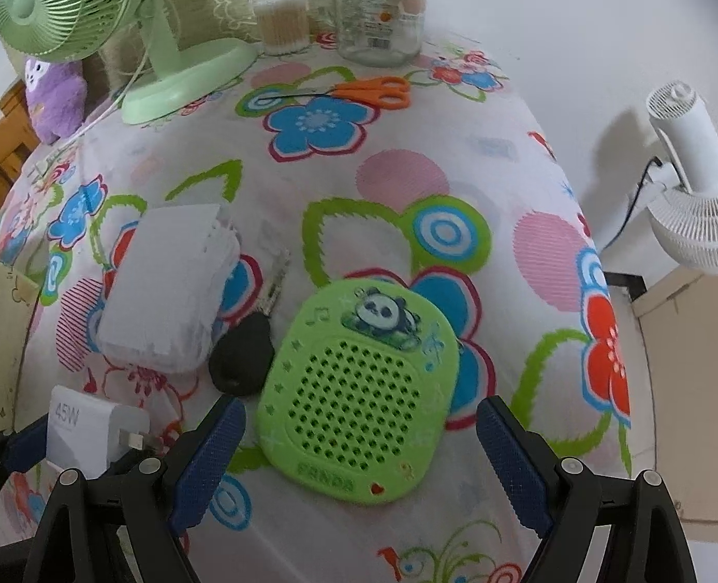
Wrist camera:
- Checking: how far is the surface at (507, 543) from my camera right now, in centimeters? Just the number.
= 9.4
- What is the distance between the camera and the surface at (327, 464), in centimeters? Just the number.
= 10.8
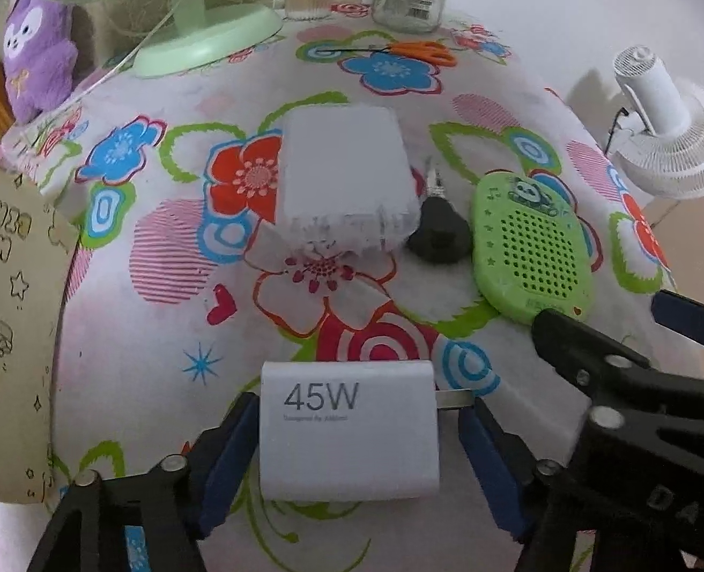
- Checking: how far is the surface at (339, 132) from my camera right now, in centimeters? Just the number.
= 14.5
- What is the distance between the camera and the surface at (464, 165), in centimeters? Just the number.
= 17.9
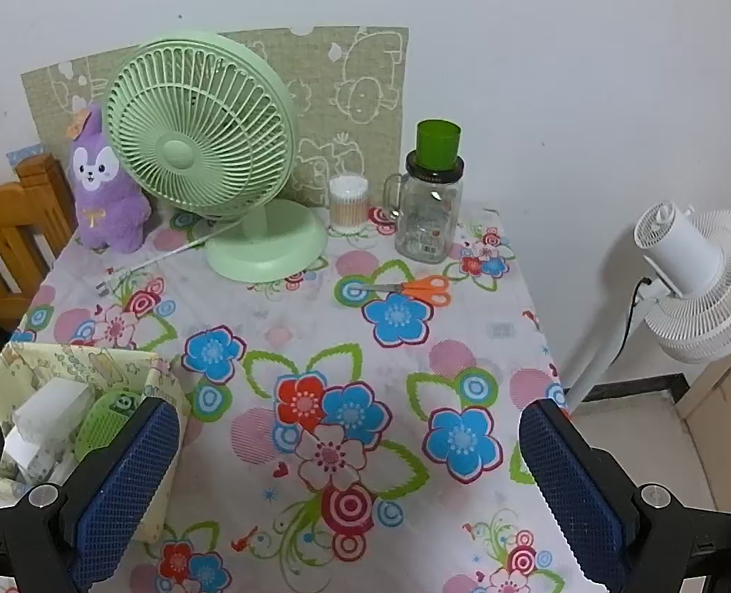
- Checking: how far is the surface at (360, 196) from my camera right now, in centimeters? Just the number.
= 59.2
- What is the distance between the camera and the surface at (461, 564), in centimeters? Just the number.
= 32.5
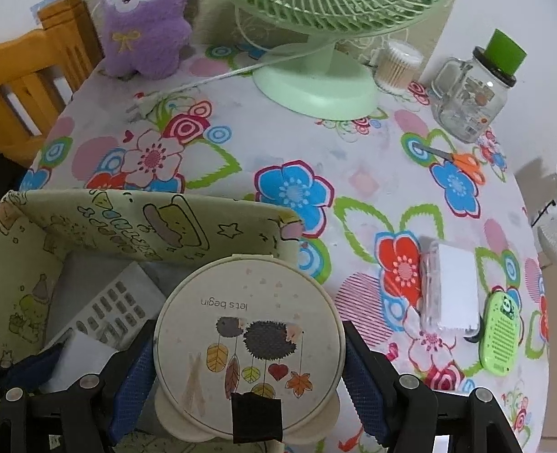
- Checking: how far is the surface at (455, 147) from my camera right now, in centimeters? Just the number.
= 34.1
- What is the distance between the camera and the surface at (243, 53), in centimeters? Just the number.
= 37.1
